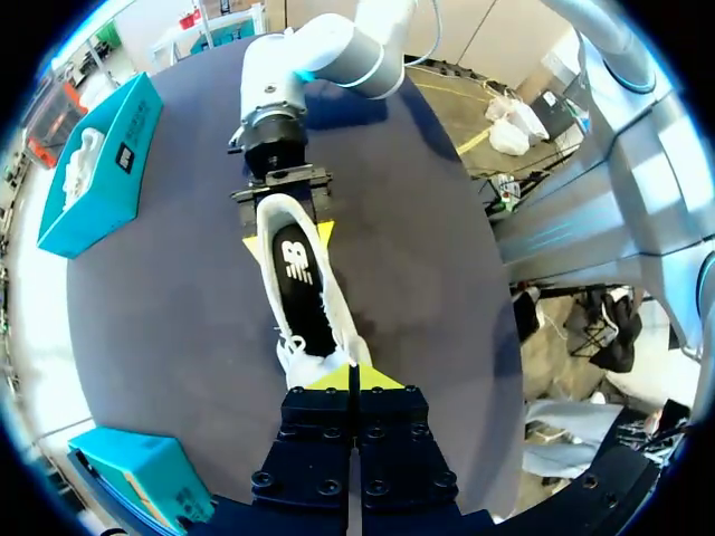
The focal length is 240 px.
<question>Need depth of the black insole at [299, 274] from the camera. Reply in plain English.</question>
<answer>The camera depth at the black insole at [299, 274] is 28.4cm.</answer>
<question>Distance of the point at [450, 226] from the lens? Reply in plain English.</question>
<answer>The point at [450, 226] appears at a camera distance of 36.6cm.</answer>
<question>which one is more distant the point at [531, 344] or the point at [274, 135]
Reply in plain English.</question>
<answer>Out of the point at [531, 344] and the point at [274, 135], the one further from the camera is the point at [531, 344].</answer>
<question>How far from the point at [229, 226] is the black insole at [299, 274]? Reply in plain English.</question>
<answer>The distance from the black insole at [299, 274] to the point at [229, 226] is 14.7cm.</answer>
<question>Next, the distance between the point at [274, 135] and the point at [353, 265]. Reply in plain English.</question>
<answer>Measured point to point, the point at [274, 135] and the point at [353, 265] are 20.1cm apart.</answer>
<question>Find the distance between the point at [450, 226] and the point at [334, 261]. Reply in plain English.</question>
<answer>The segment joining the point at [450, 226] and the point at [334, 261] has a length of 20.1cm.</answer>
